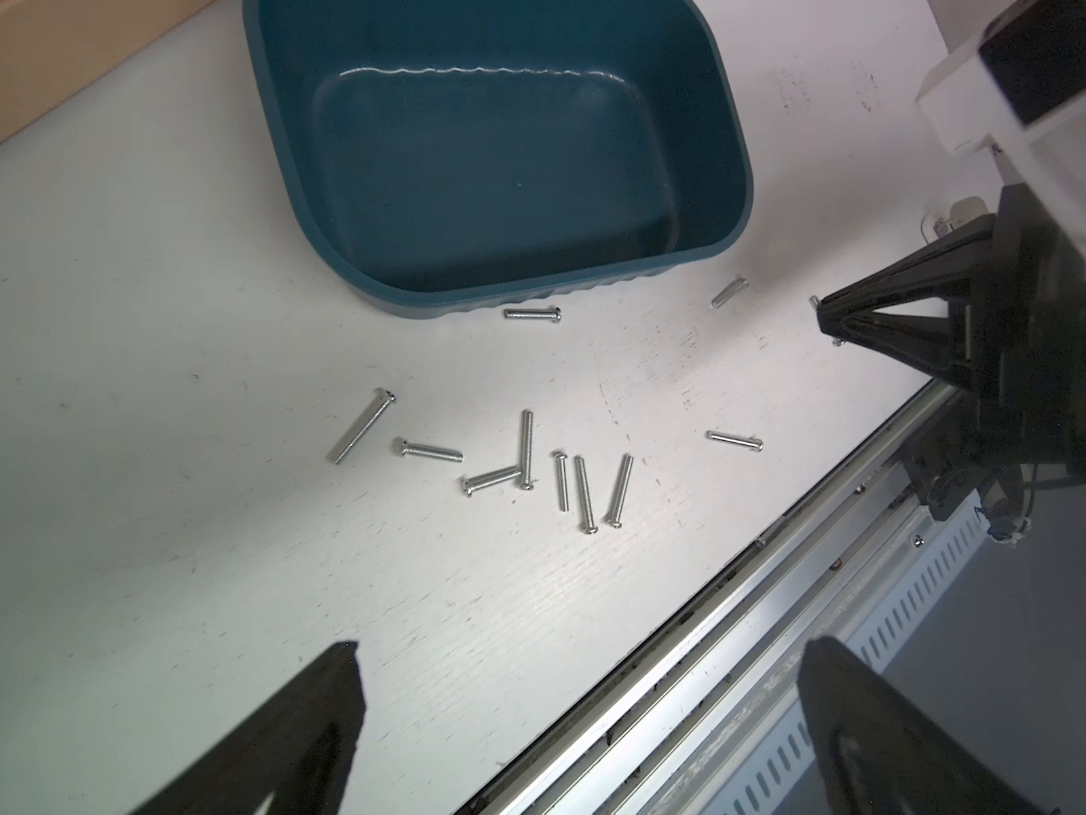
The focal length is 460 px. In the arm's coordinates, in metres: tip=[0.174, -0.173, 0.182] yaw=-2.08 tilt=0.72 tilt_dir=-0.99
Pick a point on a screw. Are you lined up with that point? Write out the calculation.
Screw: pixel (584, 487)
Going straight down, the gripper lands at: (471, 547)
Gap right in the image ≈ 0.066 m
Gap up in the image ≈ 0.030 m
Image right, in the arm's axes = (cos(yaw), sin(yaw)) = (cos(-2.08), sin(-2.08)) = (-0.487, -0.873)
Image up, in the arm's axes = (-sin(yaw), cos(yaw)) = (0.873, -0.487)
Move = gap right · image right + gap up · image up = 0.066 · (-0.487, -0.873) + 0.030 · (0.873, -0.487) = (-0.006, -0.072) m
Goal = tip + move = (0.174, -0.173) + (-0.006, -0.072) = (0.168, -0.245) m
Length of the move = √((-0.006)² + (-0.072)²) = 0.072 m
Lined up (within 0.02 m)? 0.072 ≥ 0.02, so no
